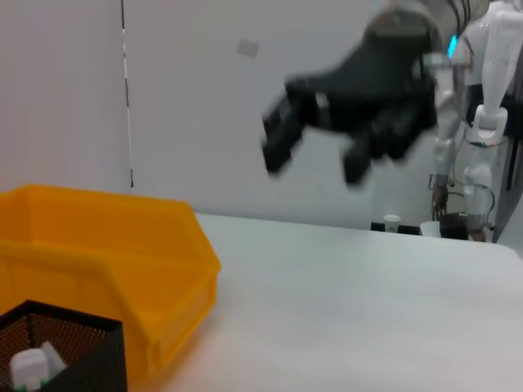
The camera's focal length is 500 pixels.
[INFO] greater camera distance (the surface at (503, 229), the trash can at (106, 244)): surface at (503, 229)
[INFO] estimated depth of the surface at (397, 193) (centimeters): 270.5
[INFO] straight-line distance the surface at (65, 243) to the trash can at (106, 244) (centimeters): 4.8
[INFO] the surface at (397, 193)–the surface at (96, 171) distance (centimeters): 221.3
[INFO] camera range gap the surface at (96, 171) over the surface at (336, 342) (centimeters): 26.8
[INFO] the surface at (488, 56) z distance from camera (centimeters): 167.8
